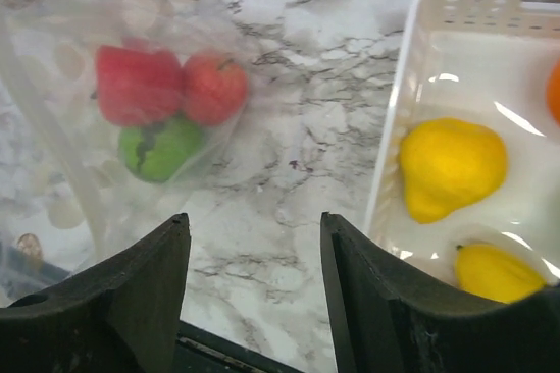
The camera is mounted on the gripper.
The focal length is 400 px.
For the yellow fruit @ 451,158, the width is 74 millimeters.
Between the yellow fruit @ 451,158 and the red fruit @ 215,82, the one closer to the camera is the yellow fruit.
